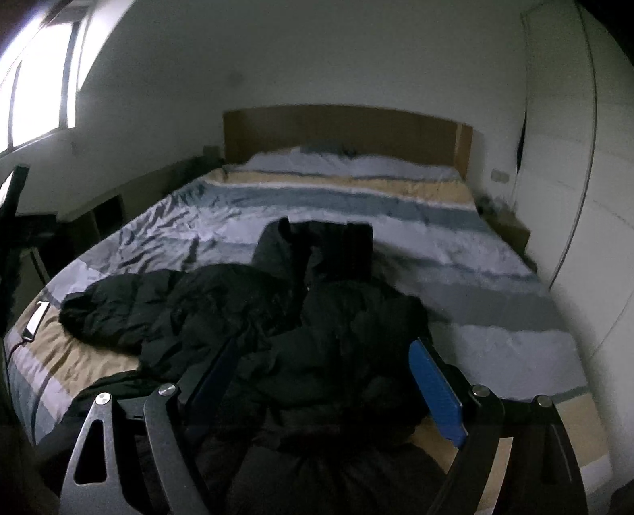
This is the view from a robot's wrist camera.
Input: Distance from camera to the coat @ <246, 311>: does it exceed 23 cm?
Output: Yes.
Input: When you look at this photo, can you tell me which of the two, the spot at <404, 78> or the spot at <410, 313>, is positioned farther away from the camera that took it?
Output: I'd go with the spot at <404, 78>.
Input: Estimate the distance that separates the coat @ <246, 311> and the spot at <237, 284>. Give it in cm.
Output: That's roughly 7.3 cm.
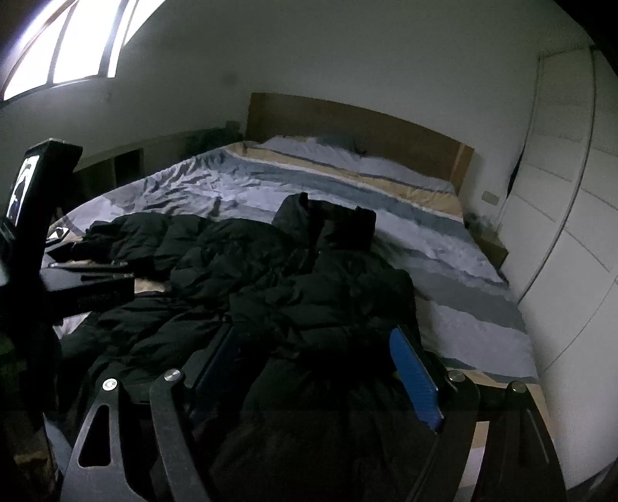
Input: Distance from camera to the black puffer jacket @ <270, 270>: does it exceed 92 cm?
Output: No.
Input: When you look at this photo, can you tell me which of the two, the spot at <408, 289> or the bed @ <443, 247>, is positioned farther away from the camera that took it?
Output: I'd go with the bed @ <443, 247>.
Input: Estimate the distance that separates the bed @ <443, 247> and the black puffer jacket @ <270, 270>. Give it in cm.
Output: That's roughly 73.3 cm.
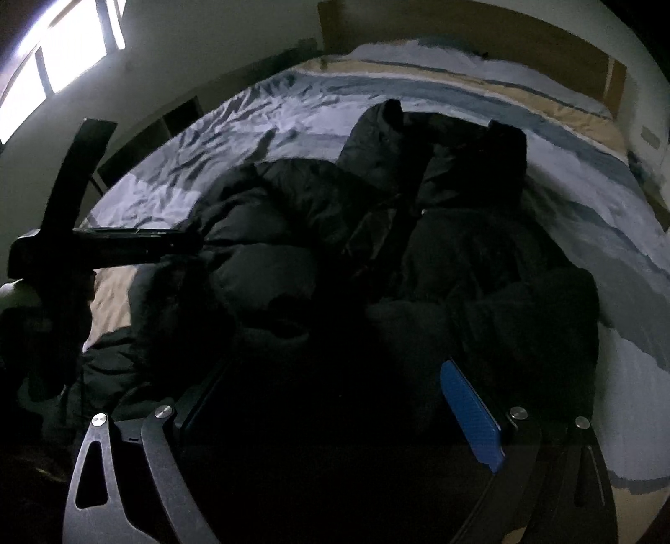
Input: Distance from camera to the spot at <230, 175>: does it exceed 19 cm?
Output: Yes.
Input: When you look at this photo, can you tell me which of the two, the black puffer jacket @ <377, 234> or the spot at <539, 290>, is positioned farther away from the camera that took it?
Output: I'd go with the black puffer jacket @ <377, 234>.
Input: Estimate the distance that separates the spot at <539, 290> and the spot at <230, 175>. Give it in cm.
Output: That's roughly 37.2 cm.
